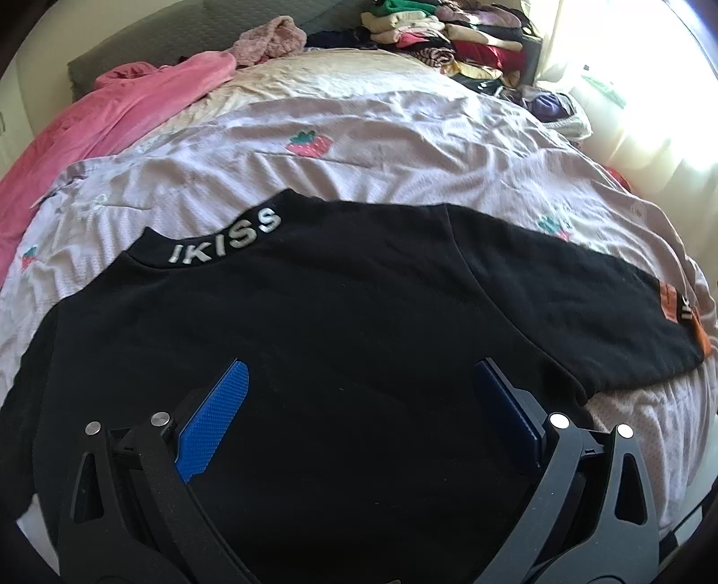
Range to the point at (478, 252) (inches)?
7.3 in.
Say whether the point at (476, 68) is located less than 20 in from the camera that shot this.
Nope.
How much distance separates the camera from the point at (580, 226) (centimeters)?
22.7 cm.
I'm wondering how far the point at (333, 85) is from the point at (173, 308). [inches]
25.2 in.
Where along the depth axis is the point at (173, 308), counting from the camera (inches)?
6.2 in.
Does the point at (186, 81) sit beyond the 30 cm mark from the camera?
Yep.
